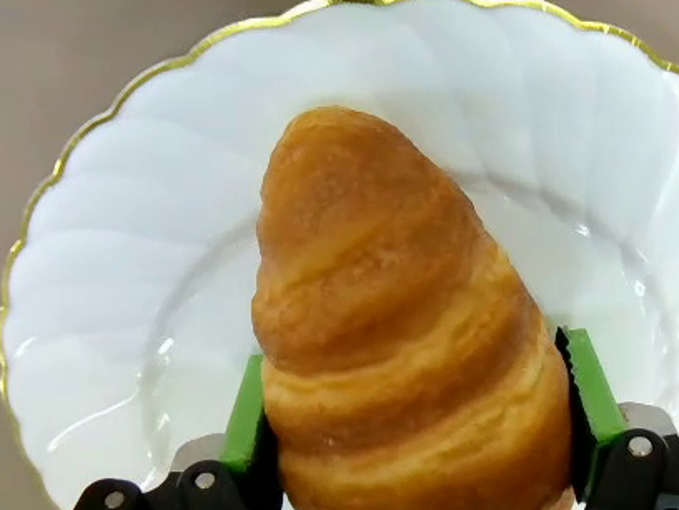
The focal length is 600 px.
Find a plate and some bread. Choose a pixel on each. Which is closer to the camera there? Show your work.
Plate: pixel (631, 202), depth ≈ 12.6 cm
Bread: pixel (416, 377), depth ≈ 10.0 cm
Compare the depths: 10.0 < 12.6
Closer to the camera: bread
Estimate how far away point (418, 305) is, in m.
0.100
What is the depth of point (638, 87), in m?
0.115
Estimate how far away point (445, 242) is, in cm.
10.3
